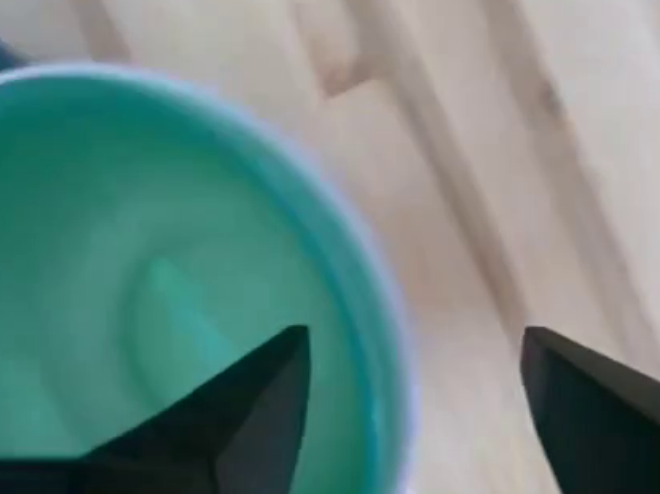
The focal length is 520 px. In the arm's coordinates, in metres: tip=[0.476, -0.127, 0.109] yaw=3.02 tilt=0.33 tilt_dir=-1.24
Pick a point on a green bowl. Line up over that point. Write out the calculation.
Green bowl: pixel (107, 235)
Where the gripper would land: (435, 292)
Error right in the image ≈ -0.120 m
Error up in the image ≈ 0.025 m
Image right, in the arm's axes = (cos(yaw), sin(yaw)) = (cos(3.02), sin(3.02)) = (-0.993, 0.121)
Image up, in the arm's axes = (-sin(yaw), cos(yaw)) = (-0.121, -0.993)
Move = error right × image right + error up × image up = -0.120 × (-0.993, 0.121) + 0.025 × (-0.121, -0.993) = (0.116, -0.039) m
Goal = tip + move = (0.476, -0.127) + (0.116, -0.039) = (0.592, -0.166) m
Length of the move = √(0.116² + (-0.039)²) = 0.122 m
Lined up already (within 0.02 m)? 0.122 ≥ 0.02, so no
